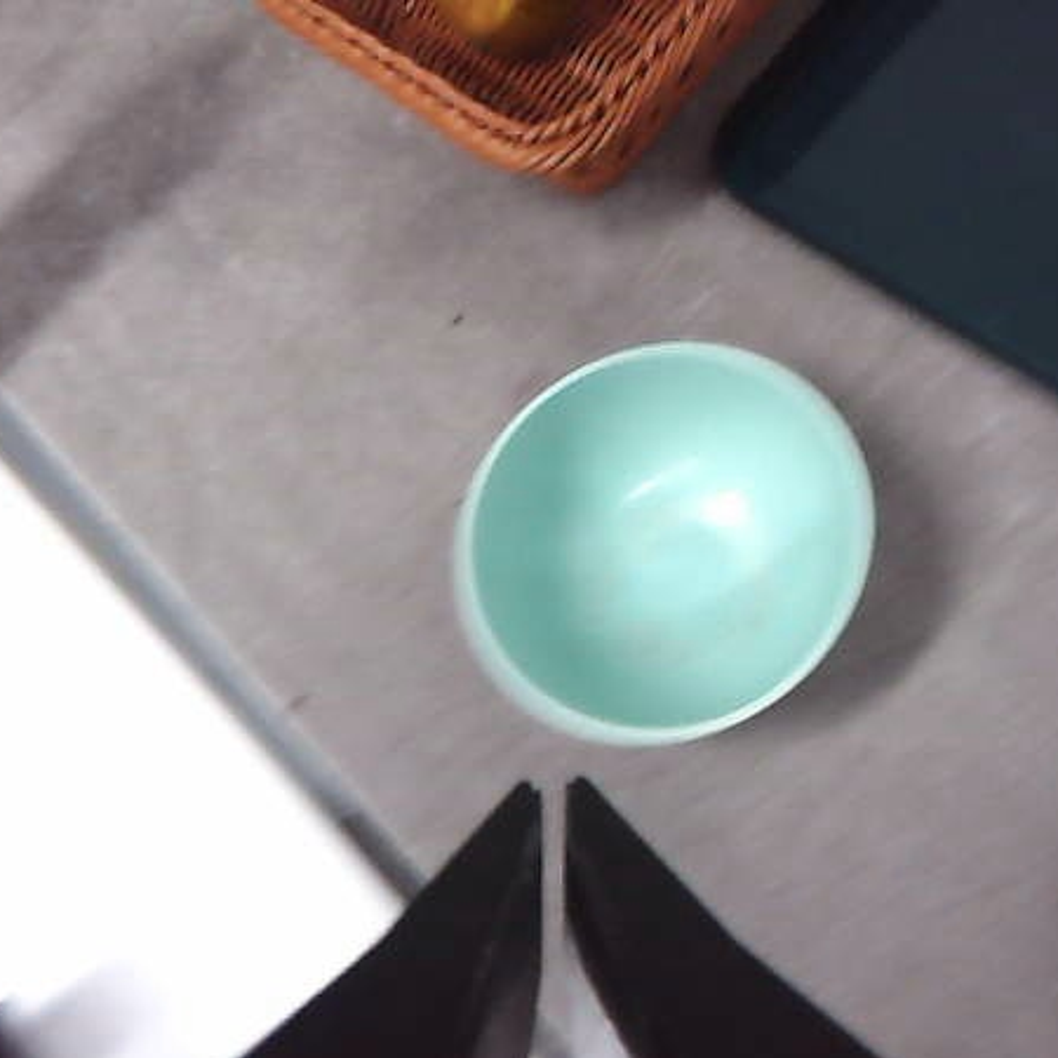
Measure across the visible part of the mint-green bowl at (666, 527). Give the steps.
True span ≈ 12.8 cm
Edge pixels: (470, 640), (857, 447)
Apparent span = √((857 − 470)² + (640 − 447)²) = 432 px
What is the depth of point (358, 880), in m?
0.358
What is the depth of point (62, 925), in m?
0.383
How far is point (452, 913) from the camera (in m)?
0.090
